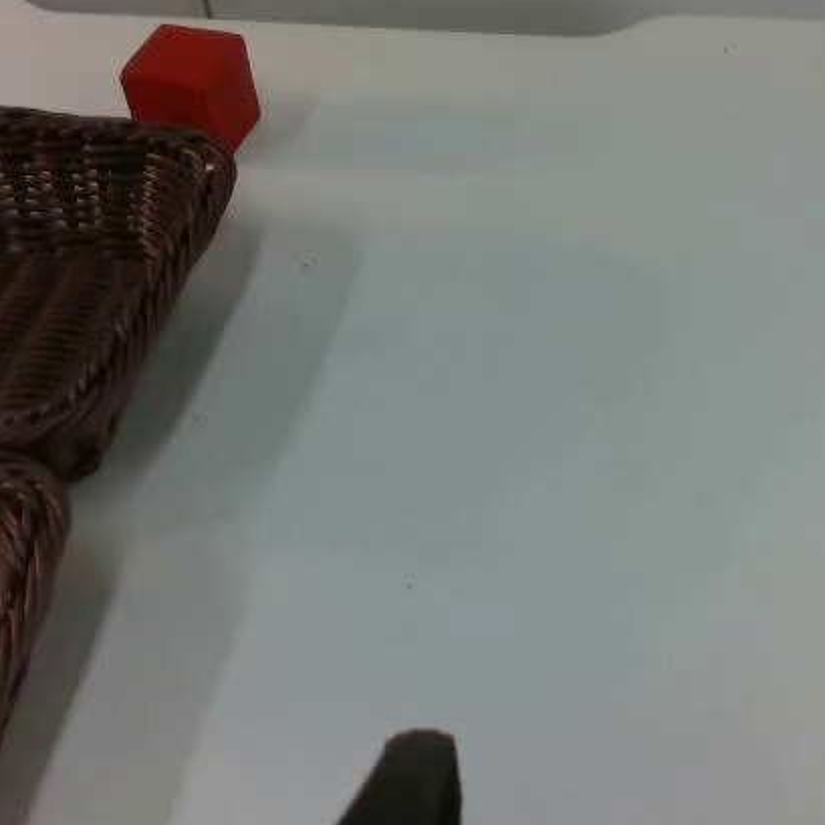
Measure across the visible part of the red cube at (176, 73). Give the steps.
Real span: about 6.6 cm
Edges: (130, 58), (256, 100)
Span in the image = sqrt((256 - 130)^2 + (100 - 58)^2) = 133 px
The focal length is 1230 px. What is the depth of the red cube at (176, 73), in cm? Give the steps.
Distance from the camera = focal length * real span / span in the image = 1230 * 6.6 / 133 = 61.0 cm
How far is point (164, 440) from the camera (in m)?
0.53
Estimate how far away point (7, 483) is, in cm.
42.8
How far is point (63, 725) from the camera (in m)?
0.44
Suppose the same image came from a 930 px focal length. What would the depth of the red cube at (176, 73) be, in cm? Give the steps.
Distance from the camera = focal length * real span / span in the image = 930 * 6.6 / 133 = 46.2 cm
